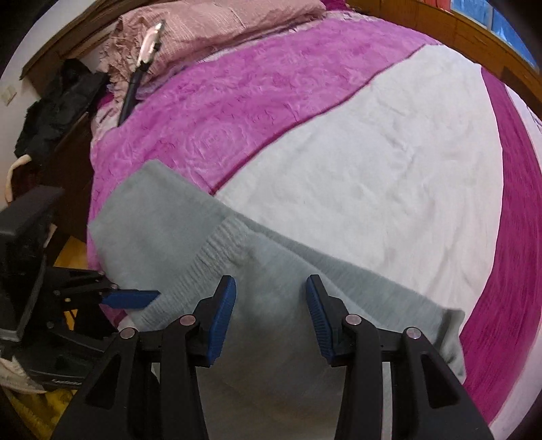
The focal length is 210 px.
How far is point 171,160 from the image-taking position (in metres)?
0.238

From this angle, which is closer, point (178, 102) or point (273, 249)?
point (273, 249)

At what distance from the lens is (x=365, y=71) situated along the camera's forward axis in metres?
0.294

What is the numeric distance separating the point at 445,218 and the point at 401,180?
2.47 inches

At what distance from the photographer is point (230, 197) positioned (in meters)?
0.200

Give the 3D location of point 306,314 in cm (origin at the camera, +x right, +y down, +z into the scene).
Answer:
(2.1, 5.2, 11.6)

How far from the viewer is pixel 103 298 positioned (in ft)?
0.433

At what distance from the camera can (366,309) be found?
0.128 meters

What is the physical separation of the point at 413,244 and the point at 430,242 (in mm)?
20

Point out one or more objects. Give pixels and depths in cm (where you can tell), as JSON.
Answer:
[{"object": "pink quilt", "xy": [220, 24]}, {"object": "bed cover", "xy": [372, 152], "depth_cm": 20.2}, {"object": "pants", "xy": [162, 220], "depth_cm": 19.4}]

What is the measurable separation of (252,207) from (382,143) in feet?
0.557

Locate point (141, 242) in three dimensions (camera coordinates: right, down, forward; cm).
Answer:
(-13.5, 1.6, 18.8)

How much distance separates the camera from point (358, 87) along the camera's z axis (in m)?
0.270

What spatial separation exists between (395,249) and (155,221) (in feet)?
0.758

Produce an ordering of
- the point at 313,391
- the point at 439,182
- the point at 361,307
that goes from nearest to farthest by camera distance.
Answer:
the point at 313,391 < the point at 361,307 < the point at 439,182

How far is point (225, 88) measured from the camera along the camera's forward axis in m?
0.312

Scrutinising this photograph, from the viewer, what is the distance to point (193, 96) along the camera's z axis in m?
0.317

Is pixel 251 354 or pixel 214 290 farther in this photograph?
pixel 214 290
